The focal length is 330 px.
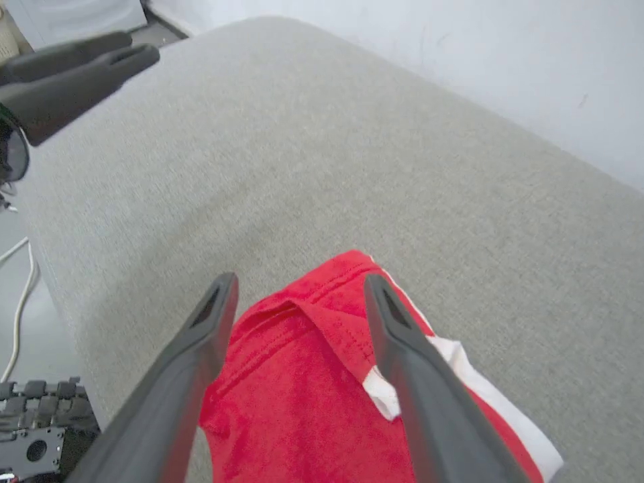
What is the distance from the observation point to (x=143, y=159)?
33.5cm

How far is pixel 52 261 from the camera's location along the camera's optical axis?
0.27 metres

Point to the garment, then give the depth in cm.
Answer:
(304,382), 17.7 cm

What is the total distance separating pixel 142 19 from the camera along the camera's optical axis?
1.30m

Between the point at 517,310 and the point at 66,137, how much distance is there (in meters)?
0.49

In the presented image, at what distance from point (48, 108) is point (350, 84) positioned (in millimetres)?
348

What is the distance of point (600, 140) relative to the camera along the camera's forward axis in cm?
44.0

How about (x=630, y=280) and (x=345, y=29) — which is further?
(x=345, y=29)

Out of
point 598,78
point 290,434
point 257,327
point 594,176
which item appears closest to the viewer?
point 290,434

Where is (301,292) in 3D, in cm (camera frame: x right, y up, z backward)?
(-1.2, -3.1, -20.0)

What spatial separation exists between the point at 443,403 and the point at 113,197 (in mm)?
340

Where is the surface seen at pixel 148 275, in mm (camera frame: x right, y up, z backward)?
(-140, -28, -260)

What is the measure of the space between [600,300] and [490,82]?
39.8 centimetres

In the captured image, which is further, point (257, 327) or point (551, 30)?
point (551, 30)

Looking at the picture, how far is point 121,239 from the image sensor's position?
0.28m

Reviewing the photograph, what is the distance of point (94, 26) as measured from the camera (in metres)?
1.18

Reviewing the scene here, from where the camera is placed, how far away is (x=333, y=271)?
0.21m

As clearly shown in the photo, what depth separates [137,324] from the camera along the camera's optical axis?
238 mm
